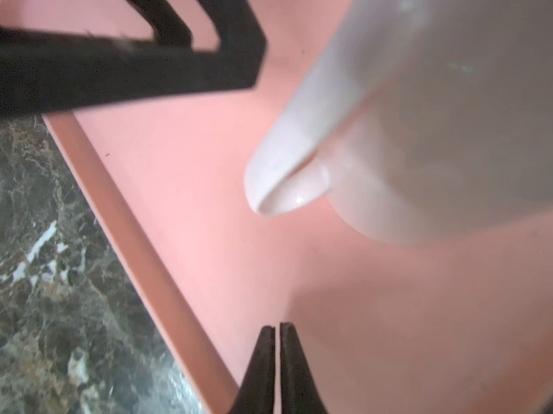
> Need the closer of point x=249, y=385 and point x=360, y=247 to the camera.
point x=249, y=385
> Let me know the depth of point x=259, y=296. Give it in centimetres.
approx. 11.5 centimetres
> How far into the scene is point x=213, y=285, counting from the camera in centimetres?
approx. 12.0 centimetres
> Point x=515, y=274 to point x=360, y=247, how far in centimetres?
approx. 6.6 centimetres
